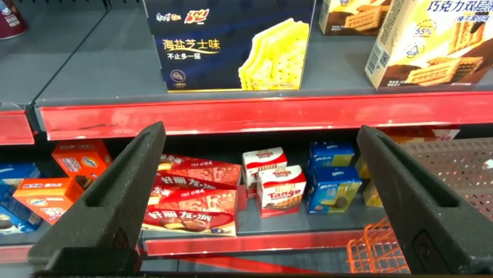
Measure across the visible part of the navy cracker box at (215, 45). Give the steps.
True span ≈ 16.5 cm
Edge pixels: (155, 45), (306, 45)
Span in the image = 306 − 155 = 151 px
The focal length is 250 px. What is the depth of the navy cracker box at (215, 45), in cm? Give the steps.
Distance from the camera = focal length × true span ÷ span in the image = 250 × 16.5 ÷ 151 = 27.3 cm
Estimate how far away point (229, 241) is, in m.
0.59
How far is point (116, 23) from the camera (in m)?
0.45
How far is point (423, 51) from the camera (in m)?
0.28
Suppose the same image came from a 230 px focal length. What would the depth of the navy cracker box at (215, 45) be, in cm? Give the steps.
Distance from the camera = focal length × true span ÷ span in the image = 230 × 16.5 ÷ 151 = 25.1 cm
